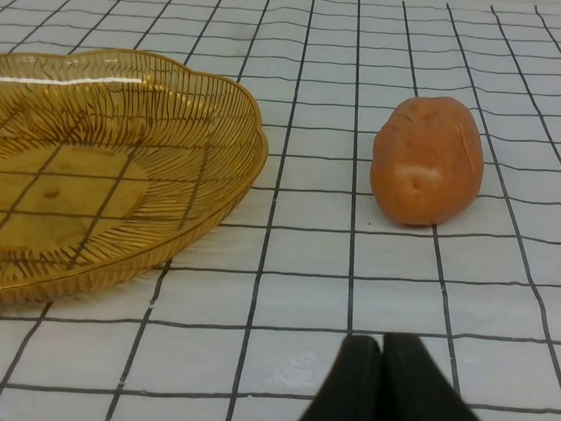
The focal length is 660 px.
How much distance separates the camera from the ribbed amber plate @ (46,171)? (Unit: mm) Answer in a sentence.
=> From the viewpoint of this photo, the ribbed amber plate @ (46,171) is 426 mm away.
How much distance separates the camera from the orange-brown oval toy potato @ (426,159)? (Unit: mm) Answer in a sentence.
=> From the viewpoint of this photo, the orange-brown oval toy potato @ (426,159) is 346 mm away.
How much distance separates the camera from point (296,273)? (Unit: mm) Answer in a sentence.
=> From the viewpoint of this photo, point (296,273) is 343 mm away.
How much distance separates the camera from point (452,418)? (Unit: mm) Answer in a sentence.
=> From the viewpoint of this photo, point (452,418) is 83 mm away.
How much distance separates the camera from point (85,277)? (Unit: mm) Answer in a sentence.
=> From the viewpoint of this photo, point (85,277) is 304 mm away.
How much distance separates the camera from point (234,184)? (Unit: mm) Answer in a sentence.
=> From the viewpoint of this photo, point (234,184) is 388 mm away.
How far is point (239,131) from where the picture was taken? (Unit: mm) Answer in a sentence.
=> The depth at point (239,131) is 426 mm.
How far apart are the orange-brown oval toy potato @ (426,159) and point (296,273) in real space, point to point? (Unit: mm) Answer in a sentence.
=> A string stretched from the orange-brown oval toy potato @ (426,159) to point (296,273) would measure 91 mm.
